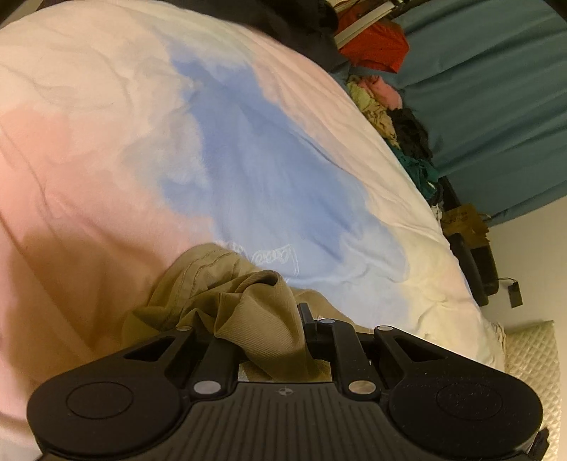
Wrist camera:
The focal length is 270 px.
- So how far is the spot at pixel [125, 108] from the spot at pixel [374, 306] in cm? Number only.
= 33.3
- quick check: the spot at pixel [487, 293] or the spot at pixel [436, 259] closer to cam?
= spot at pixel [436, 259]
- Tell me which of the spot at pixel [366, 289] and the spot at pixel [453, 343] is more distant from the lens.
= spot at pixel [453, 343]
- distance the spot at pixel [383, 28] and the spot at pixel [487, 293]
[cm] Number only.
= 162.0
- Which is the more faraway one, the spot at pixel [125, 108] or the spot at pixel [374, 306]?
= spot at pixel [374, 306]
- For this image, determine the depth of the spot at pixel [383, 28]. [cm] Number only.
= 76.7
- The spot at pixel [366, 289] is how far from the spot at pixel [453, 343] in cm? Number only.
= 42.4
